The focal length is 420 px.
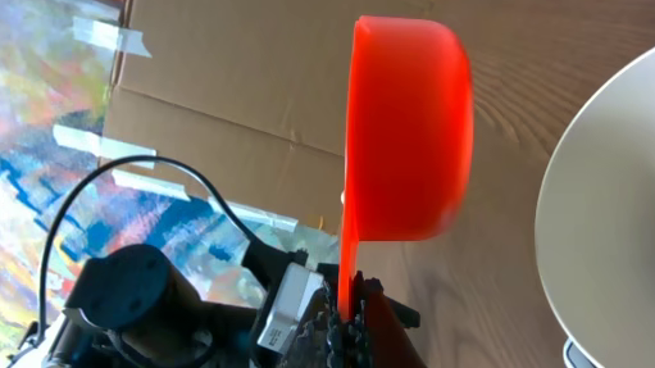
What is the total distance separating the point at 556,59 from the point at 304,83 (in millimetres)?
594

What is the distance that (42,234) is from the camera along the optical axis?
1081 millimetres

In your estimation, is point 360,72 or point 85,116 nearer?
point 360,72

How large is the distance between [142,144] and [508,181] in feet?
2.748

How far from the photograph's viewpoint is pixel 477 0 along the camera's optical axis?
0.672m

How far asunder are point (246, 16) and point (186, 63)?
172 millimetres

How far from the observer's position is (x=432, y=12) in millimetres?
868

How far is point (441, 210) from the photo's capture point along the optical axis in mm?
96

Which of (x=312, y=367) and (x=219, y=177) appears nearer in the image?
(x=312, y=367)

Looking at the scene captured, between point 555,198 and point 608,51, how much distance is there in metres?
0.212

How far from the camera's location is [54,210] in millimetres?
1056

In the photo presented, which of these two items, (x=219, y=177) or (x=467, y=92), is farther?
(x=219, y=177)

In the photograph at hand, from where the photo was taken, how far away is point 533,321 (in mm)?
374

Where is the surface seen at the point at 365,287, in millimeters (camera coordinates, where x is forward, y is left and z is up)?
(88, -8, -22)

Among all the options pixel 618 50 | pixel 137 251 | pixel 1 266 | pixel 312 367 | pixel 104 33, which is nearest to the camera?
pixel 312 367

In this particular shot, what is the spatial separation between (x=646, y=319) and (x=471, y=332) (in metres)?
0.249

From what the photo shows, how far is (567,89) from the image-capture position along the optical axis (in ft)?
1.344

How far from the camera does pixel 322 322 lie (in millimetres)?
81

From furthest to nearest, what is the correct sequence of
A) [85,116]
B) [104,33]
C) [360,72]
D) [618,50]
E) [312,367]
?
[85,116]
[104,33]
[618,50]
[360,72]
[312,367]

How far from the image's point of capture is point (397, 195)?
93mm

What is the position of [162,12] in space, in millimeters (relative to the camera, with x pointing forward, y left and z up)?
(866, 349, 364)

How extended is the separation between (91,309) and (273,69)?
742 millimetres

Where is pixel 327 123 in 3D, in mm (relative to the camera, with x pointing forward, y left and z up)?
(985, -1, 144)
